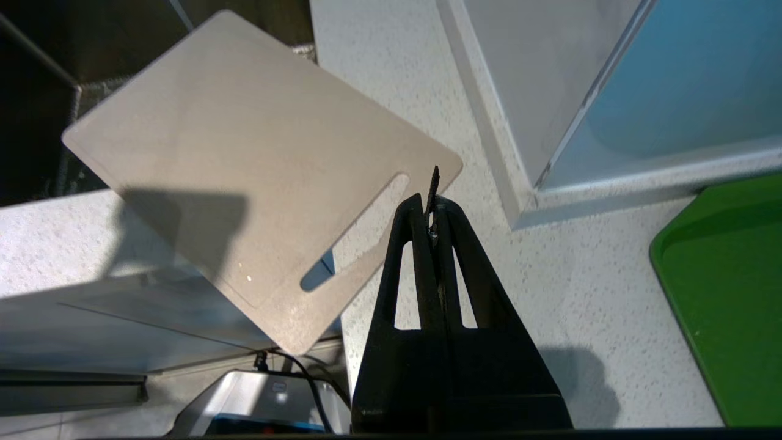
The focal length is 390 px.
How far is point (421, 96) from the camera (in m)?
0.458
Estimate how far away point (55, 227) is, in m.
0.410
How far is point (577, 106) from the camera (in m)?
0.236
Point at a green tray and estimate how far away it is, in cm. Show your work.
Position in the image: (727, 274)
Endpoints: (716, 185), (716, 404)
Size in pixels = 404 − 185 = 219 px
Actual size ≈ 18.9 cm
Depth = focal length × actual size / size in pixels = 390 × 18.9 / 219 = 33.7 cm
